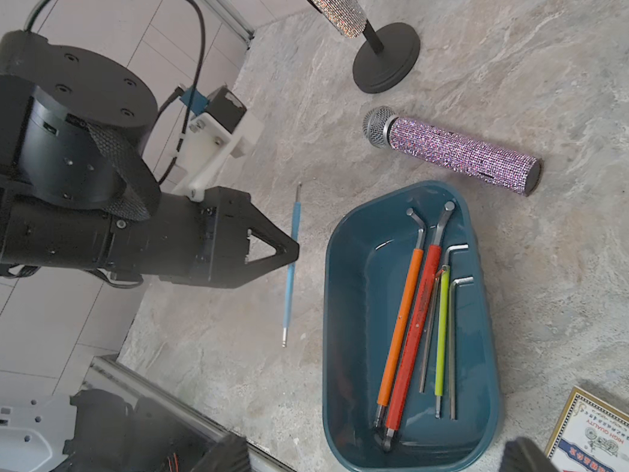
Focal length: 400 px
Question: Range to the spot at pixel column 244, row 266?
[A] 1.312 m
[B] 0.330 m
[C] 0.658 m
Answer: B

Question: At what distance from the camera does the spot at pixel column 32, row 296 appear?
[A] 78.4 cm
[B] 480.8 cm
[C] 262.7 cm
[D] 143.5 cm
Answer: A

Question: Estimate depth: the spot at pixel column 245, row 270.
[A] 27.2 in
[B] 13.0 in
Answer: B

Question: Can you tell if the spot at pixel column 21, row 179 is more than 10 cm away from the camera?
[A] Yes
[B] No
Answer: A

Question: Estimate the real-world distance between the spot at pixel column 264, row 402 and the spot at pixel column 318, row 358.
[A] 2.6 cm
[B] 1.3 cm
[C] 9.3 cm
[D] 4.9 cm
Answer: C

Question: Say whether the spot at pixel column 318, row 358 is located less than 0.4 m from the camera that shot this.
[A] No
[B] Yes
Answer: A

